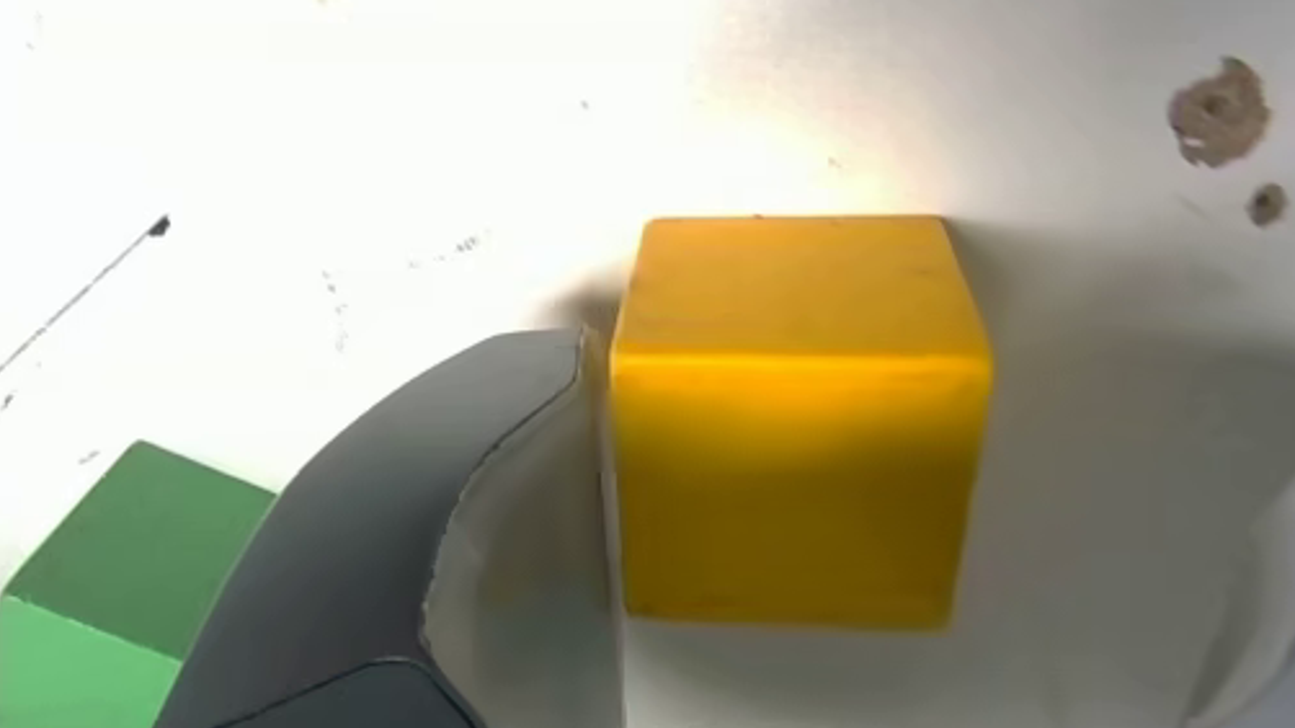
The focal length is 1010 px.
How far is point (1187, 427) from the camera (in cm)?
14.7
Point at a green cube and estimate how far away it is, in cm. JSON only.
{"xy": [107, 633], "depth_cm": 14.7}
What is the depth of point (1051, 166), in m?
0.130
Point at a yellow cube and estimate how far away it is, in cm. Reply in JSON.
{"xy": [800, 419], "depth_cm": 10.7}
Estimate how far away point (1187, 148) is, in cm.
12.6
